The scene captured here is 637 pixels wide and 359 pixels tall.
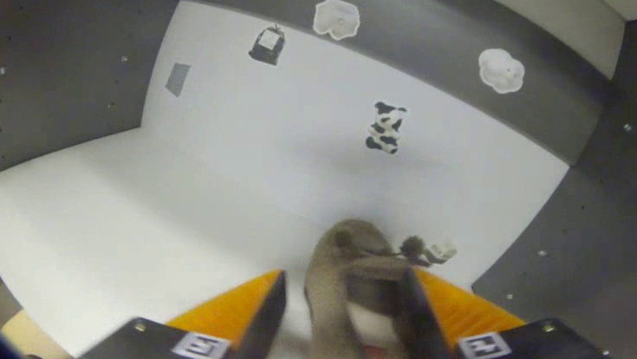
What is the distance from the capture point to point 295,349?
0.536 ft

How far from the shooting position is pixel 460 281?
0.298 metres

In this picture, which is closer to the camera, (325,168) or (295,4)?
(295,4)

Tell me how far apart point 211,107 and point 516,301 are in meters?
0.398

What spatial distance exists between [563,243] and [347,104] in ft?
0.849

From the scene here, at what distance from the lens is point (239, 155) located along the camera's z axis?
0.311 metres

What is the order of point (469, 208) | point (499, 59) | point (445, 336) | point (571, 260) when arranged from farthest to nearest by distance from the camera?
point (469, 208) > point (499, 59) > point (571, 260) > point (445, 336)

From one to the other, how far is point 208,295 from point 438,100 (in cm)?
27.0

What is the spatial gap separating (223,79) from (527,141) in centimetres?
32.2

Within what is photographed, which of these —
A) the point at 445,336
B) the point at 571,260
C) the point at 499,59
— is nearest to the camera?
the point at 445,336

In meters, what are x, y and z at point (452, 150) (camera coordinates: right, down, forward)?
(0.128, -0.030, 0.241)

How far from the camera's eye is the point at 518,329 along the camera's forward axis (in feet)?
0.206

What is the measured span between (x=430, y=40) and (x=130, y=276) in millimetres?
332

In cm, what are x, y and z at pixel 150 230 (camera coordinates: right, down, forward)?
(-15.2, 5.4, 21.3)

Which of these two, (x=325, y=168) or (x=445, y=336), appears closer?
(x=445, y=336)

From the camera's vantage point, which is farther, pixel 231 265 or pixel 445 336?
pixel 231 265

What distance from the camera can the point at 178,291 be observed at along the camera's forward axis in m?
0.175

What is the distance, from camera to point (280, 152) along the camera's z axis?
29.7 centimetres

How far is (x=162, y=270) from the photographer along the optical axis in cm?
18.4

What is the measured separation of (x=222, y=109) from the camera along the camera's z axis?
286 mm

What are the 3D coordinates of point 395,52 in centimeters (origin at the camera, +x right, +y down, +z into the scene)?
(6.7, -12.9, 21.8)

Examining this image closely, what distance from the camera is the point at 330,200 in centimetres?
30.6

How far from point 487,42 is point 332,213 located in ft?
0.851
